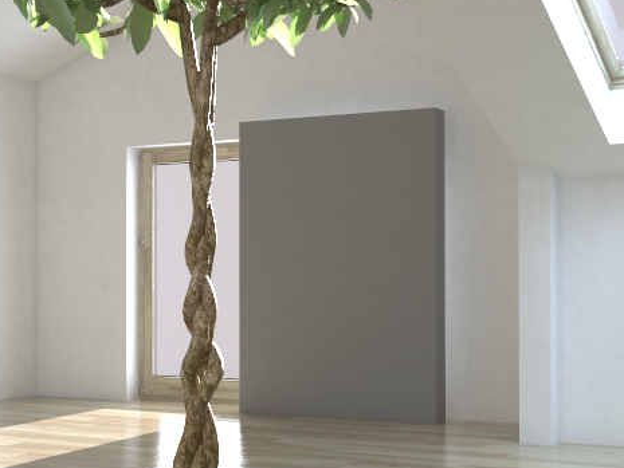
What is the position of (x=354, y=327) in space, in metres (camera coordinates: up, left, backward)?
(-0.69, -0.31, -8.72)

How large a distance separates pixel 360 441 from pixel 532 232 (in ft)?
5.54

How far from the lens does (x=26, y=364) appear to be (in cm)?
1033

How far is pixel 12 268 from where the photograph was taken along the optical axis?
33.5 ft

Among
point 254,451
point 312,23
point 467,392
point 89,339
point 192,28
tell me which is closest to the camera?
point 192,28

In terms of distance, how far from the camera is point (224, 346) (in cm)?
982

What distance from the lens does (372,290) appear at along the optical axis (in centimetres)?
867

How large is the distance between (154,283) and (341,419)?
7.64 ft

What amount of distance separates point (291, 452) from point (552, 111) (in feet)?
8.11

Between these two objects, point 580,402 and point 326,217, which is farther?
point 326,217

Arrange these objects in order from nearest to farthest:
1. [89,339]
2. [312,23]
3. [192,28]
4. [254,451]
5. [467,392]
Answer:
[192,28]
[254,451]
[467,392]
[312,23]
[89,339]

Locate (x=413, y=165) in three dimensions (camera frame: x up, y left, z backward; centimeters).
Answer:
(49, -73, -856)

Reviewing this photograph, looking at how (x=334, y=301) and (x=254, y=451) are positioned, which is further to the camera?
(x=334, y=301)

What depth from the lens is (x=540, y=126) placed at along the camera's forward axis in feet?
22.8

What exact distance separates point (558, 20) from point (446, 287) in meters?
3.07

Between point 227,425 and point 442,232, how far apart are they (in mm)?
2057

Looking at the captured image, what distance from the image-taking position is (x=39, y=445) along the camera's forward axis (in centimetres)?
723

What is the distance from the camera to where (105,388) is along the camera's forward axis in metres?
10.1

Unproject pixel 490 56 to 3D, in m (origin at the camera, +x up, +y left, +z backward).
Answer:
(0.93, -0.94, -6.34)

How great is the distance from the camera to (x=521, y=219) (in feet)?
24.5

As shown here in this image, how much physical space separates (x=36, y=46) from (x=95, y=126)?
0.85 meters

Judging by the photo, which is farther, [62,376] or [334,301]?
[62,376]

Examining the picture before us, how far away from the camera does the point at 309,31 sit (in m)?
9.33
